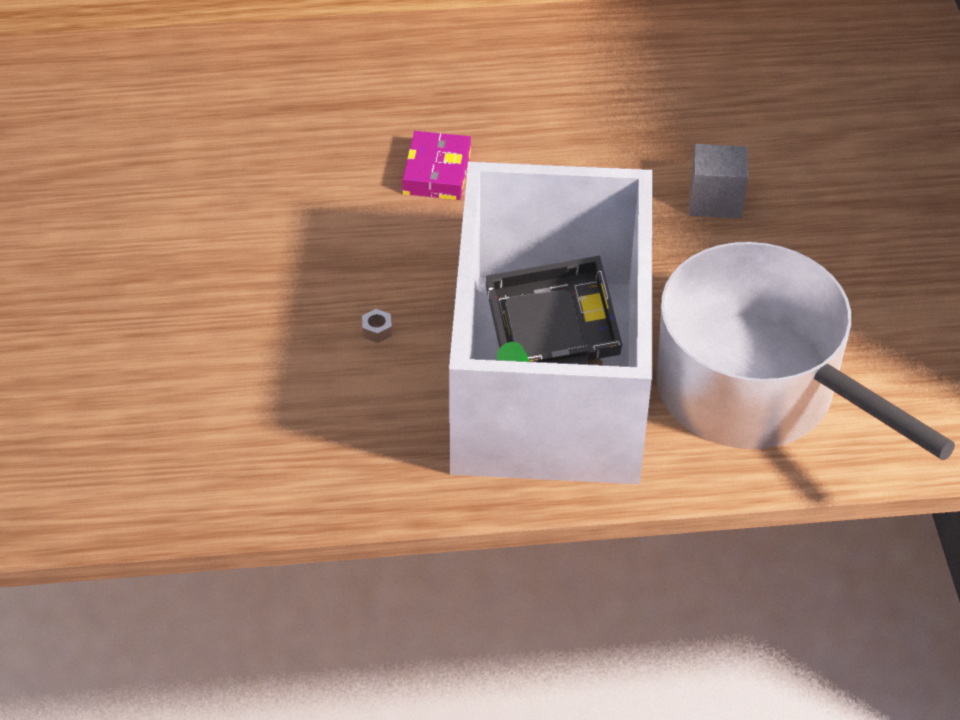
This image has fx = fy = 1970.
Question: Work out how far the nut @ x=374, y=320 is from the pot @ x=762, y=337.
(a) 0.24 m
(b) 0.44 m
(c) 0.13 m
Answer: b

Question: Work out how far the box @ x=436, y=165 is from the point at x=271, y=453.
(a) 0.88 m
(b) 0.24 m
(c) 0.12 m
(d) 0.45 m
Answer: d

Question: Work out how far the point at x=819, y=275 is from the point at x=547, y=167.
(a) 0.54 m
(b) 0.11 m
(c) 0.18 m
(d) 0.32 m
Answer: d

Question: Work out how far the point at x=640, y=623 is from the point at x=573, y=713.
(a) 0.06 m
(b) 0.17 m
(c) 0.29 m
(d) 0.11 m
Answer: b

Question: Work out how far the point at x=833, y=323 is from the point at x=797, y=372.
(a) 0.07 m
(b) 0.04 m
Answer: a

